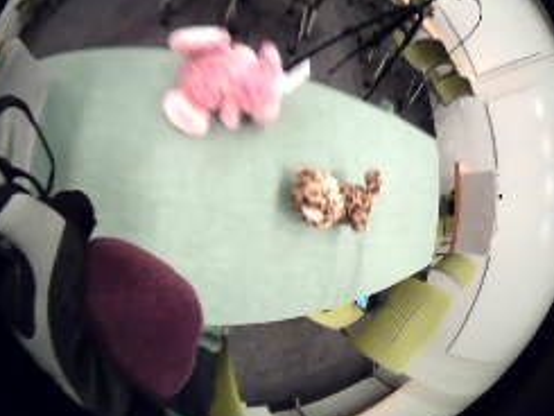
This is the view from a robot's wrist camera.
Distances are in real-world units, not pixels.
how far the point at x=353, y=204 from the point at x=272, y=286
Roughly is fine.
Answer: 19 cm
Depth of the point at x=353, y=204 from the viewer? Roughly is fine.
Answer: 27 cm
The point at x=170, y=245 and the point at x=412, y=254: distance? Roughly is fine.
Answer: 61 cm
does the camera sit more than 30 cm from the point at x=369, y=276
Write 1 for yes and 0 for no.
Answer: 1
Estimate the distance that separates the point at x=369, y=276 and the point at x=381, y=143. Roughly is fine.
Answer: 31 cm
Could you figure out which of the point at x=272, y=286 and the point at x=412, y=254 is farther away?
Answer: the point at x=412, y=254
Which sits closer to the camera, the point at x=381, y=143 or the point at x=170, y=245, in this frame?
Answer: the point at x=170, y=245
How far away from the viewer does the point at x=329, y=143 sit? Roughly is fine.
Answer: 29 cm
